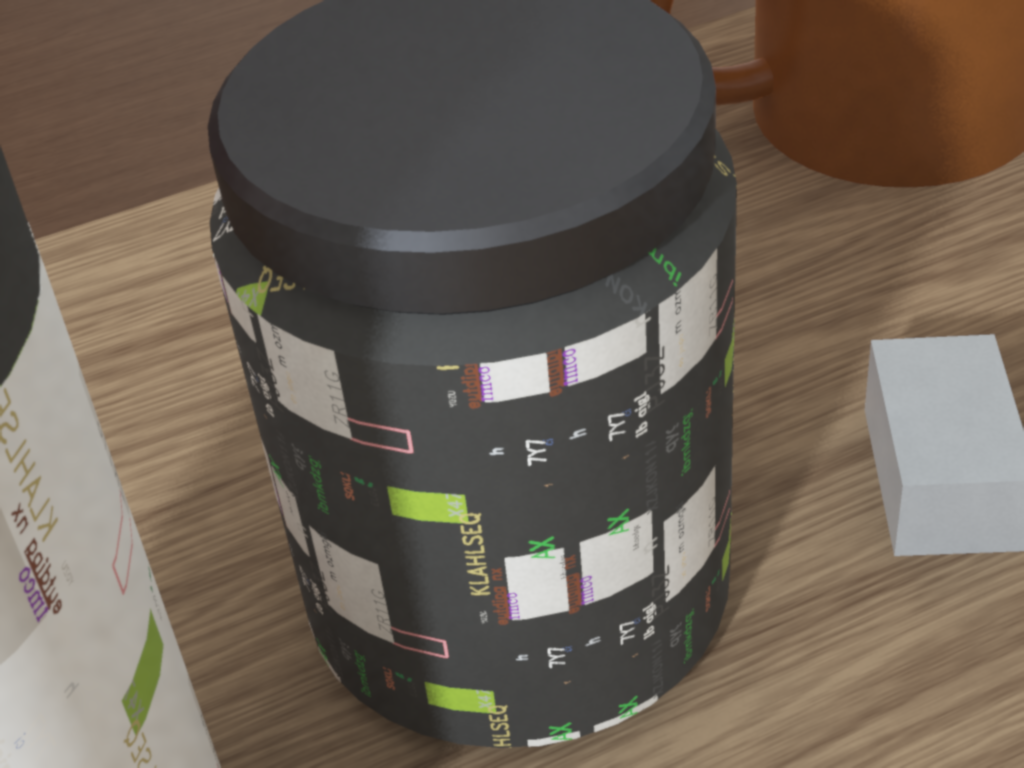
the jar at (488, 349) range from camera: 9.1 inches
farther target (the spot at pixel (957, 504), the spot at pixel (443, 147)): The spot at pixel (957, 504)
the jar at (488, 349) / the spot at pixel (747, 14) distance: 11.4 inches
nearer to lens (the block at (946, 445) / the spot at pixel (489, 230)): The spot at pixel (489, 230)
depth of the spot at pixel (747, 14): 19.3 inches
the spot at pixel (670, 655) camera depth: 11.6 inches
